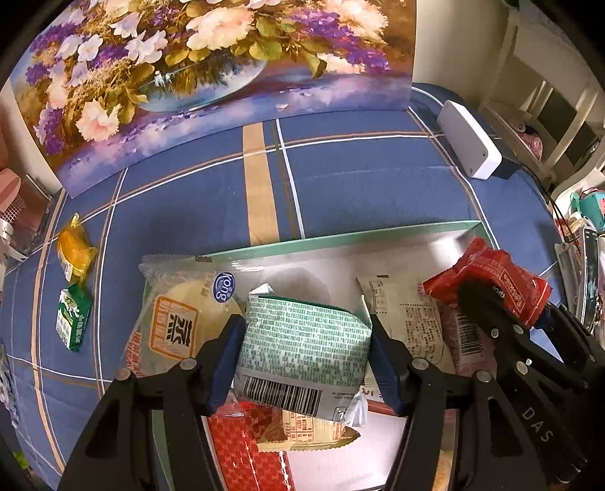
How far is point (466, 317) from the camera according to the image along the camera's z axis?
0.126 m

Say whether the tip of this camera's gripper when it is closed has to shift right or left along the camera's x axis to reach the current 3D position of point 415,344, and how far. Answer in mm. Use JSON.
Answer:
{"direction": "right", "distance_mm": 70}

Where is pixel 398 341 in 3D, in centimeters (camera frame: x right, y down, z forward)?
(4.1, 3.5, 8.8)

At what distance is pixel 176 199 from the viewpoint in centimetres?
22.1

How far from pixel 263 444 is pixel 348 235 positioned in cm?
15.3

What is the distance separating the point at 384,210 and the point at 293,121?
0.541ft

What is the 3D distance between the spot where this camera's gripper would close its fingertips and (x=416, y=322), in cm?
7.4

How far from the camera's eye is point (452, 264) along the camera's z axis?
174 mm

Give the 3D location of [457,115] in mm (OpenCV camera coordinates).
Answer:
(200, -186, 203)

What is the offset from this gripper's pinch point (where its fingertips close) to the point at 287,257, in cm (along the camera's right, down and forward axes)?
(-1.0, -3.7, 4.4)

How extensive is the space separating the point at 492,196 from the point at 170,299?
1.080ft

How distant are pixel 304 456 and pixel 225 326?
12.4 cm

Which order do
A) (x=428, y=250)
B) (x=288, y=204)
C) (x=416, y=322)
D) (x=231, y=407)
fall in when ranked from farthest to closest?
(x=288, y=204), (x=428, y=250), (x=416, y=322), (x=231, y=407)

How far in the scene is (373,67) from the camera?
20.8 cm

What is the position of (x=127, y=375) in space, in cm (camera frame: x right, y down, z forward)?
(-6.2, 4.2, 5.8)

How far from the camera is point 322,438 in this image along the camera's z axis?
103 millimetres

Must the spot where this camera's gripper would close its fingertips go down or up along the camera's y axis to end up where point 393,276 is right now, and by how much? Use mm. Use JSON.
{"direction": "up", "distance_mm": 23}

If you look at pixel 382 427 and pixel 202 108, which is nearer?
pixel 382 427

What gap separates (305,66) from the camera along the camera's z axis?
20.3cm

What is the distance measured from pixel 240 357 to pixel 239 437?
9.2 cm

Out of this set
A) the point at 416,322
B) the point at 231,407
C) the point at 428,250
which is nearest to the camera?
the point at 231,407

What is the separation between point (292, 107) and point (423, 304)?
267 mm

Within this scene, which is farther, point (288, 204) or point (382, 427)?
point (288, 204)

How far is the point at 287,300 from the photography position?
102mm

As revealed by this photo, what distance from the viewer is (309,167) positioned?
0.733 feet

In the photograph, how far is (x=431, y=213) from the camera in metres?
0.196

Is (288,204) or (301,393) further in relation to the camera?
(288,204)
